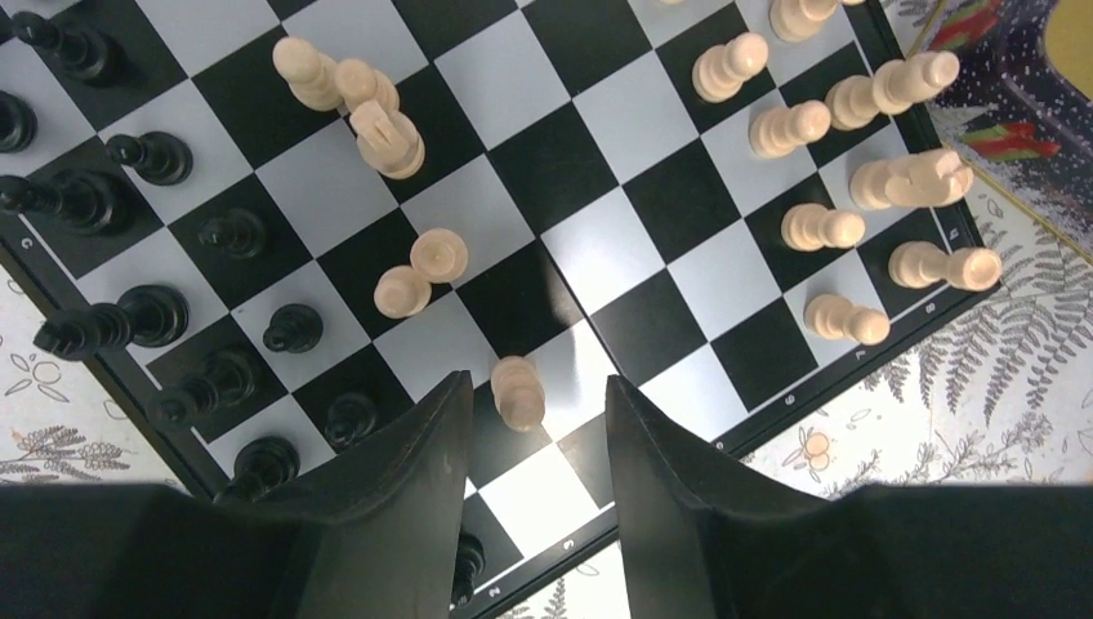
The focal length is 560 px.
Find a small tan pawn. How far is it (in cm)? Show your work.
Pixel: (841, 321)
Opposite edges: (806, 312), (889, 325)
Size in pixels = sqrt((889 - 806)^2 + (325 - 312)^2) = 84 px
Actual size ≈ 2.8 cm
Depth = focal length * actual size / size in pixels = 560 * 2.8 / 84 = 18.7 cm
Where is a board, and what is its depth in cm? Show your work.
Pixel: (609, 196)
Opposite edges: (44, 308), (967, 308)
Size in pixels = 967 - 44 = 923 px
Actual size ≈ 31.2 cm
Depth = focal length * actual size / size in pixels = 560 * 31.2 / 923 = 18.9 cm
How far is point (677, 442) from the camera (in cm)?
9.5
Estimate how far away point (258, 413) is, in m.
0.179
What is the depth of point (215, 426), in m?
0.178
